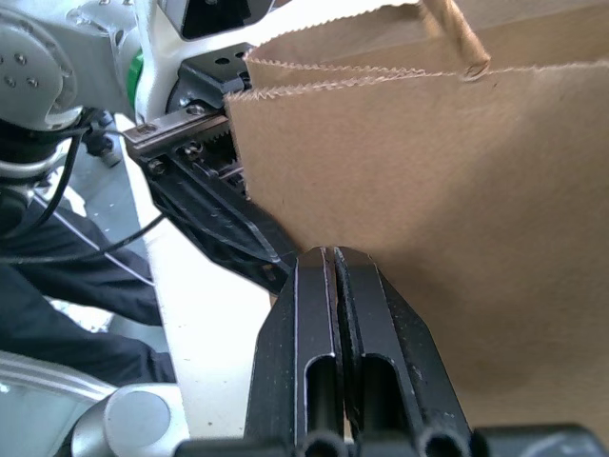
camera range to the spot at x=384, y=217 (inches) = 3
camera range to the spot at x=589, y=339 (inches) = 3
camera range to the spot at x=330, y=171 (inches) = 4
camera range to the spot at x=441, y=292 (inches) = 3
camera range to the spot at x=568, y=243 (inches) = 3
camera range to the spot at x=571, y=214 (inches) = 3
